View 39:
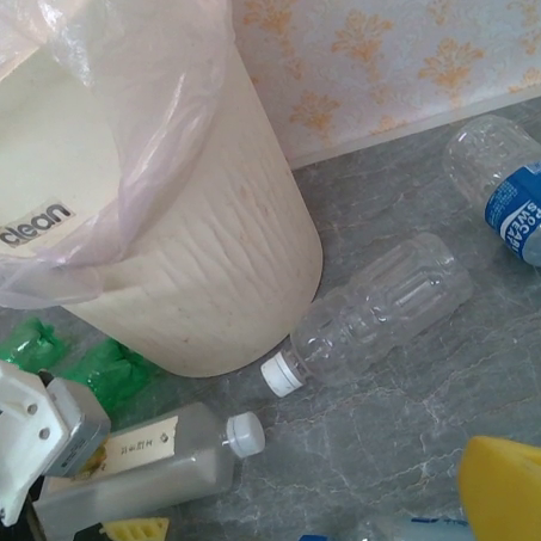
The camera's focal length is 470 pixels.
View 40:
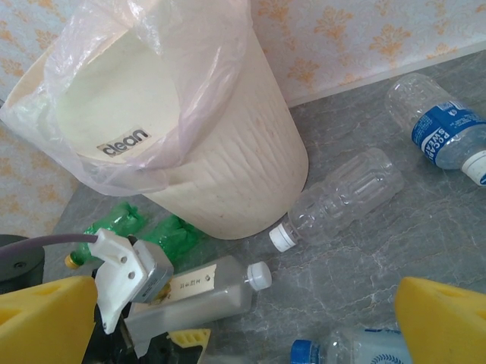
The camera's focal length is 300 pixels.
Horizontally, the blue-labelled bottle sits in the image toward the right.
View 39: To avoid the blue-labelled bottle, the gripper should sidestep left.
